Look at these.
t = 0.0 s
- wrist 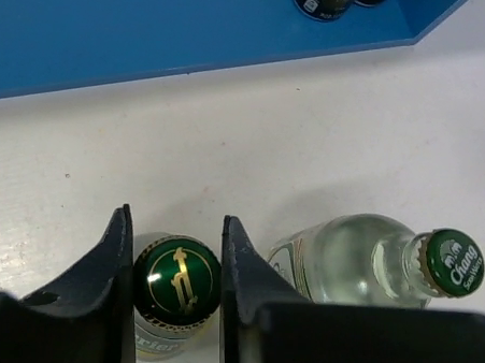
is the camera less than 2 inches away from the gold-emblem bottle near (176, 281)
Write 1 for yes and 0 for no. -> 0
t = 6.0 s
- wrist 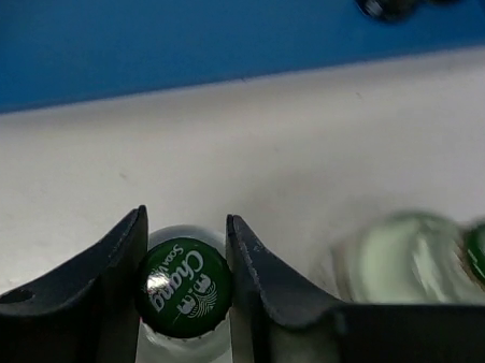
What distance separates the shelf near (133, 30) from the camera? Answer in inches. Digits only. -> 13.8
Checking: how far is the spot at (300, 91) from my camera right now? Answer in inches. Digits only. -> 14.2
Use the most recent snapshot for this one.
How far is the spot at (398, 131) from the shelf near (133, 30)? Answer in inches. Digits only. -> 9.4
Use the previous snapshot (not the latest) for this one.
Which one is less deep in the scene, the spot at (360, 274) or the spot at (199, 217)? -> spot at (360, 274)
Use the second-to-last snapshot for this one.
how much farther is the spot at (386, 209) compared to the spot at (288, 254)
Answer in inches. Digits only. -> 4.4
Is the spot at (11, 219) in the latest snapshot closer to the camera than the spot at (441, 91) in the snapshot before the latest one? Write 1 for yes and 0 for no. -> 1
